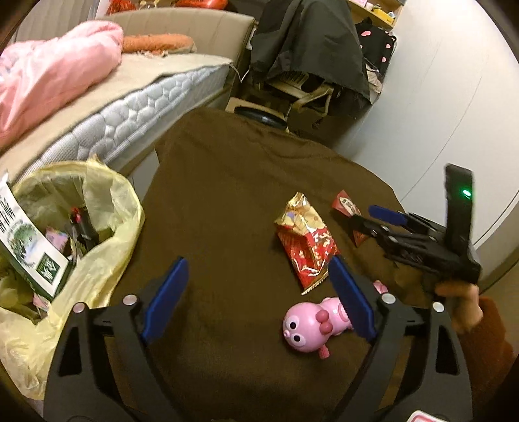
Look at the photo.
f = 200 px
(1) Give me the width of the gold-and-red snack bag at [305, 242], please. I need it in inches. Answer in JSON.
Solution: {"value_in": 1.8}
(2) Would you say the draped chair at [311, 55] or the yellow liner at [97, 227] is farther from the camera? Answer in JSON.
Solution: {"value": "draped chair"}
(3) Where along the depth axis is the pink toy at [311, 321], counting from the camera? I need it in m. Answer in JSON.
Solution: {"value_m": 0.109}
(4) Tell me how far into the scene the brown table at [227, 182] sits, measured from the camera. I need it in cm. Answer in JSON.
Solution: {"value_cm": 21.2}
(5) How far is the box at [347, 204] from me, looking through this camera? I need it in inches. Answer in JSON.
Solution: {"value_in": 9.5}
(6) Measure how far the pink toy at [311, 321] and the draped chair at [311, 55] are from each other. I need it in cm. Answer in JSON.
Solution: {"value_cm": 98.2}
